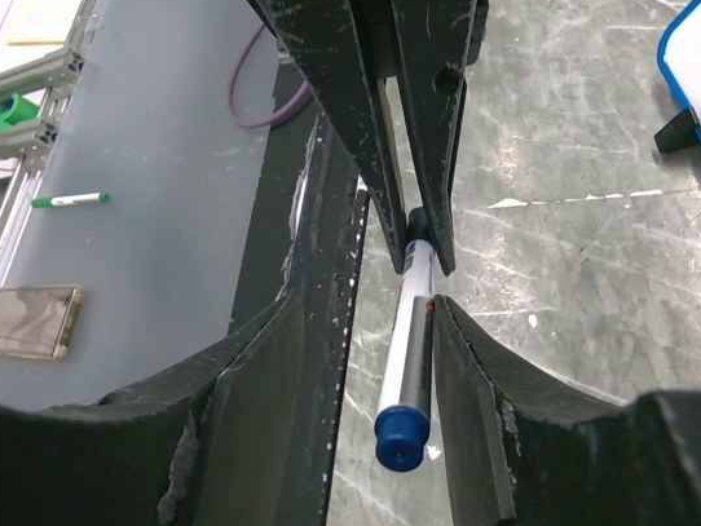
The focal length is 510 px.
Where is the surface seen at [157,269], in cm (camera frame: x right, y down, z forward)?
(-19.1, 0.6, 51.5)

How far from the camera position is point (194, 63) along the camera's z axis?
607 mm

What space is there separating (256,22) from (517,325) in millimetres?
453

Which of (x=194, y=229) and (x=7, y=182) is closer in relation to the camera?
(x=194, y=229)

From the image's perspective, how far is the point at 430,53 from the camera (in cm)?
13.2

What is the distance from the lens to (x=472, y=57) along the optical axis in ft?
0.60

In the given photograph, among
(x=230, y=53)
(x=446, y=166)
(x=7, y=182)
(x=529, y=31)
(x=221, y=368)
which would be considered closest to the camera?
(x=221, y=368)

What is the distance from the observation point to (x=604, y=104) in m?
0.35

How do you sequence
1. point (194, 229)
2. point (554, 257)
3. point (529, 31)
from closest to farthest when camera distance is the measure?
point (554, 257) < point (529, 31) < point (194, 229)

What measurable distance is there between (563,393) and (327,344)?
0.32 m

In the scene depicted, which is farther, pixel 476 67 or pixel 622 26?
pixel 476 67

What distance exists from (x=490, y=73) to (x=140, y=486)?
1.346 feet

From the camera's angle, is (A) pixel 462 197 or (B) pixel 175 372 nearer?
(B) pixel 175 372

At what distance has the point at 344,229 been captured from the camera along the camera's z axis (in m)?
0.42

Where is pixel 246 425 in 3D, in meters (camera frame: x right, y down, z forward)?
(-0.020, 0.031, 0.100)

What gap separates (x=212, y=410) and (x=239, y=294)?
1.232 ft

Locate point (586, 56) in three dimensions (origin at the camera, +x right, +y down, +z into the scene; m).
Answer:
(0.177, -0.156, 0.365)

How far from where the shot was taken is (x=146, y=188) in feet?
1.87

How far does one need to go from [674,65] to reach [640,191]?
0.267 ft

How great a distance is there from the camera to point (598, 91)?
351 mm

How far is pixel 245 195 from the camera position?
0.49 m

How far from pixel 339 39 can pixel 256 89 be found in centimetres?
43.4

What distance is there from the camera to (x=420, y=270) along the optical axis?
156mm
